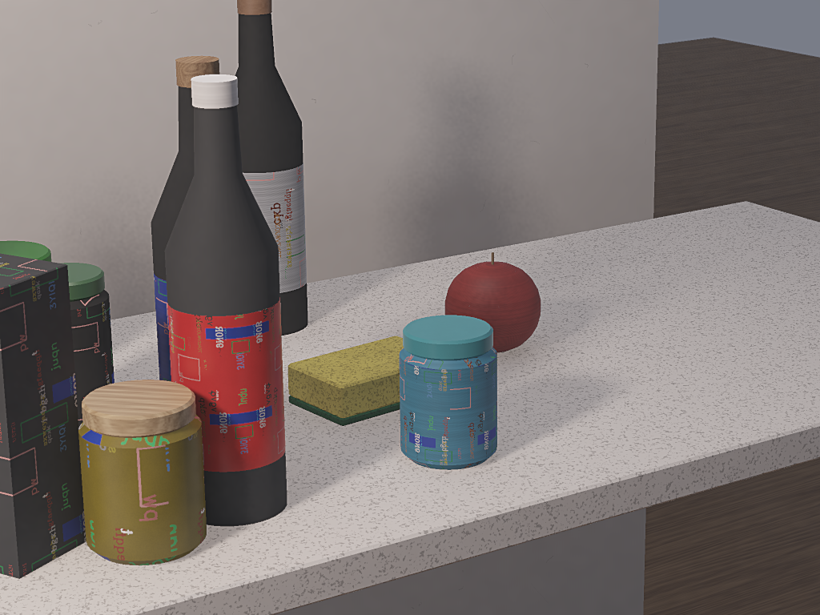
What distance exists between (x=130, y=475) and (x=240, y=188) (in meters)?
0.201

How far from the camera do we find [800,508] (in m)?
3.022

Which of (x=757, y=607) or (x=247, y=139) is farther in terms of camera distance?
(x=757, y=607)

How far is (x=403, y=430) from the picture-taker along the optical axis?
1.384 metres

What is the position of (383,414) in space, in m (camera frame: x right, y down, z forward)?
(-0.021, 0.084, 1.487)

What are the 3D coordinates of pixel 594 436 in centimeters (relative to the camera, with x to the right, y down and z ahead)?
(14.1, 9.8, 143.7)

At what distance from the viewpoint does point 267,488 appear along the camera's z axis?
1286 mm

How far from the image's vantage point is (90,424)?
120.7 centimetres

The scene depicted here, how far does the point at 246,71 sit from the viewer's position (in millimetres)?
1633

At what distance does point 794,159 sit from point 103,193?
3.823 metres

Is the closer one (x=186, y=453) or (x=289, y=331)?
(x=186, y=453)

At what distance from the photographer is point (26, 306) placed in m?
1.175

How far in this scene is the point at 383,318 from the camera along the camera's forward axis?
68.10 inches

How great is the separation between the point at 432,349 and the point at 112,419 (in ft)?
0.850

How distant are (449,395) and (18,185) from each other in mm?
667

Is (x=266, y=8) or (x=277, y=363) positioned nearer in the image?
(x=277, y=363)

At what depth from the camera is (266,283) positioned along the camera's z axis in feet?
4.095
